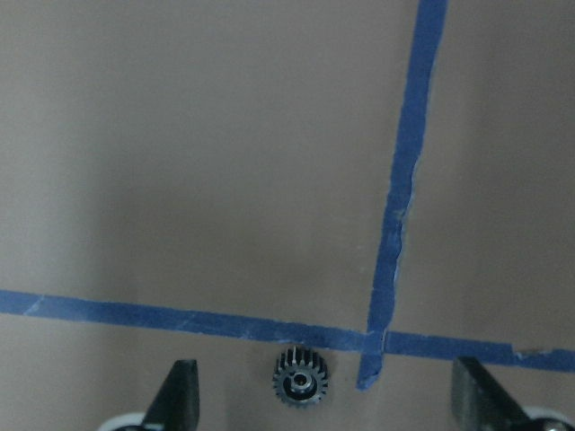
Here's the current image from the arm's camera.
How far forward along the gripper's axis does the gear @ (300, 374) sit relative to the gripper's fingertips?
0.006 metres
